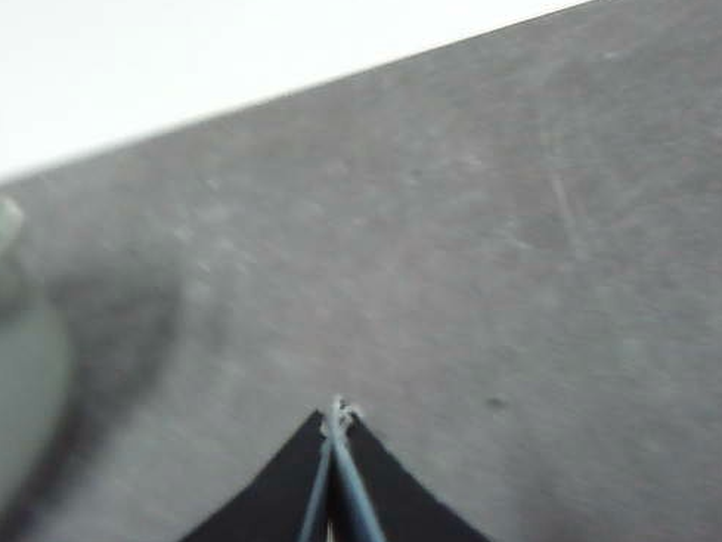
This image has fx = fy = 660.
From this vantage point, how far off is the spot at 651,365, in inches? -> 11.1 in
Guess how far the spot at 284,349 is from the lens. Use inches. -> 14.2 in
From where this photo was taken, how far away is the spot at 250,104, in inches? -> 29.4 in
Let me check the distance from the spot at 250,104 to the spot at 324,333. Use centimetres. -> 45.5 cm
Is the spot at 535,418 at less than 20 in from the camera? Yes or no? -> yes
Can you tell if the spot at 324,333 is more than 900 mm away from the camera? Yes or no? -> no
